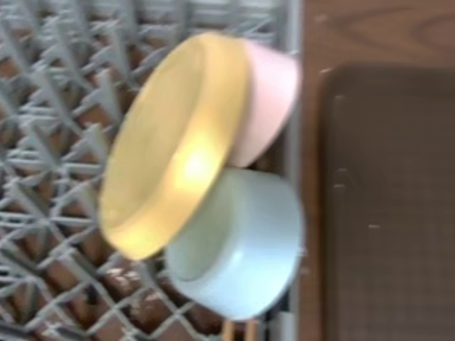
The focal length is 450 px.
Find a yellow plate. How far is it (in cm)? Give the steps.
Pixel: (182, 120)
Opposite edges: (120, 250), (226, 37)
Apparent span = sqrt((226 - 120)**2 + (250 - 37)**2) = 238 px
Real span ~ 16.2 cm
Distance = focal length * real span / apparent span = 450 * 16.2 / 238 = 30.6 cm
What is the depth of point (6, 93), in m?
0.427
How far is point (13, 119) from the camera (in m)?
0.449
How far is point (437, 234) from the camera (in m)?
0.431
